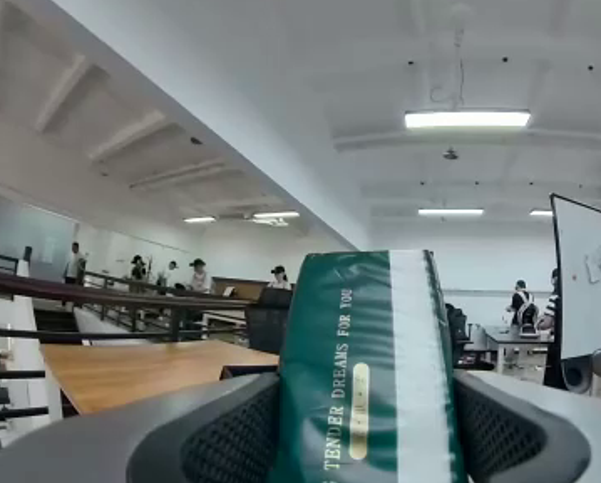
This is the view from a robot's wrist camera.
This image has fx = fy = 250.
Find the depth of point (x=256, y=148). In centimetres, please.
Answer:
Roughly 226.1 cm.
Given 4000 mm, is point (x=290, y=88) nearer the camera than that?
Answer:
Yes
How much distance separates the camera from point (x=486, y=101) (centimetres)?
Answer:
About 250.2 cm from the camera.
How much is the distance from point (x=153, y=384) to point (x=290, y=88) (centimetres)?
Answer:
Just about 297.6 cm.
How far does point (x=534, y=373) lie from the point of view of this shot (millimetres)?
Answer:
Estimated at 2642 mm.
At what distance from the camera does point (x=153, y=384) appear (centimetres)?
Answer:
It's roughly 76.1 cm from the lens.
